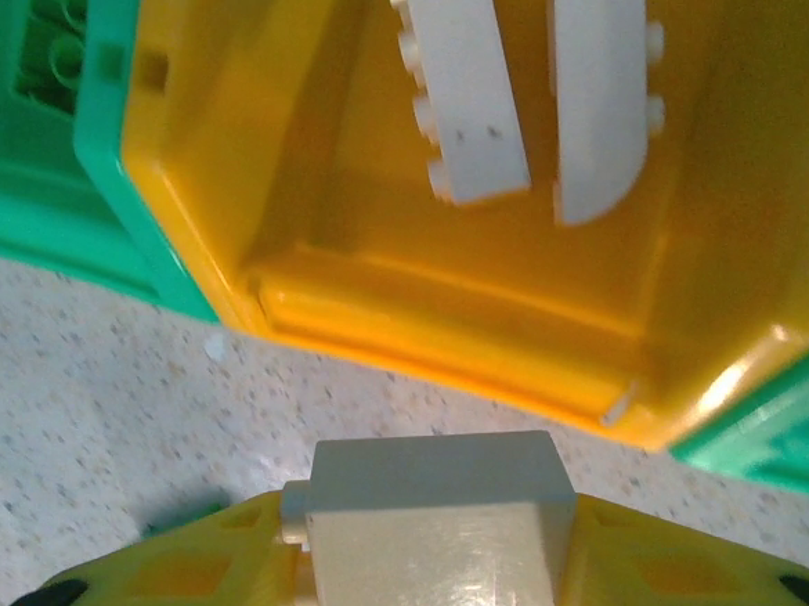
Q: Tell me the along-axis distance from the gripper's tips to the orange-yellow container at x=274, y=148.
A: About 0.067 m
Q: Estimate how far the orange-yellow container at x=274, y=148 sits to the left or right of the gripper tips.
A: 0.037 m to the left
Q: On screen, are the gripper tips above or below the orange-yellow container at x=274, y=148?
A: Below
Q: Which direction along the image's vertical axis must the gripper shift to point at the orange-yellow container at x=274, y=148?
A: Up
